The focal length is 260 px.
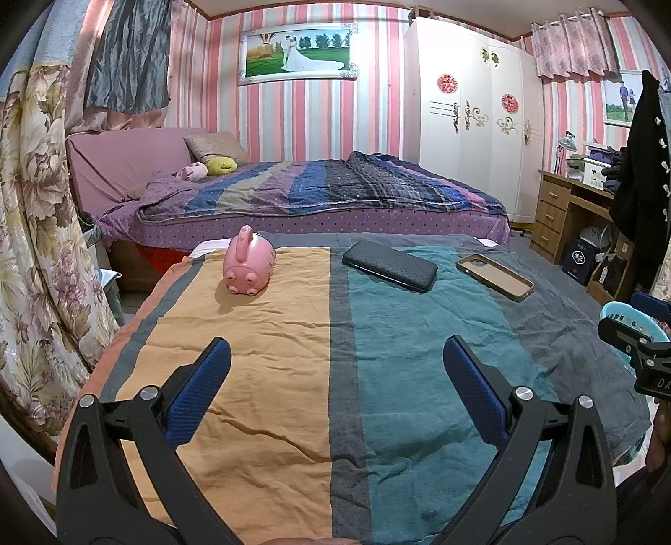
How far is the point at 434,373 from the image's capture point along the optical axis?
23.6cm

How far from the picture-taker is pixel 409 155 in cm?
244.8

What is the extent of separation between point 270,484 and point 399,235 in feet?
1.599

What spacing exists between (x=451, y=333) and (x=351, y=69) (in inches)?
116.16

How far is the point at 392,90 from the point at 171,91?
7.601 feet

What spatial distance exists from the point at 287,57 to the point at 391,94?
1239 mm

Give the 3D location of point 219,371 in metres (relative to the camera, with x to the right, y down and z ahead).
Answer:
(-0.046, 0.041, 0.089)

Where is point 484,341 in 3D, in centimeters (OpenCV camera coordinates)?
(18.2, 9.1, 27.0)

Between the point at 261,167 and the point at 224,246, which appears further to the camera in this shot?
the point at 261,167

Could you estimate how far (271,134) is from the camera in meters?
2.571

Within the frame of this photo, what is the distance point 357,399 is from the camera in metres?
0.214

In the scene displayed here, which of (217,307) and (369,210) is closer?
(217,307)

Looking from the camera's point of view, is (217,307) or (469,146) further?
(469,146)

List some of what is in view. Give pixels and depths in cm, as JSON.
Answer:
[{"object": "pink pig figurine", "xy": [248, 268], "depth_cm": 34.2}, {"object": "striped cloth", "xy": [377, 356], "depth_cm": 26.1}]

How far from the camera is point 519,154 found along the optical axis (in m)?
2.026

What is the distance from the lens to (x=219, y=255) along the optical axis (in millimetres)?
448

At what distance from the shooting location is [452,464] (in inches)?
5.68

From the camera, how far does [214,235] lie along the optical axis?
0.969 m
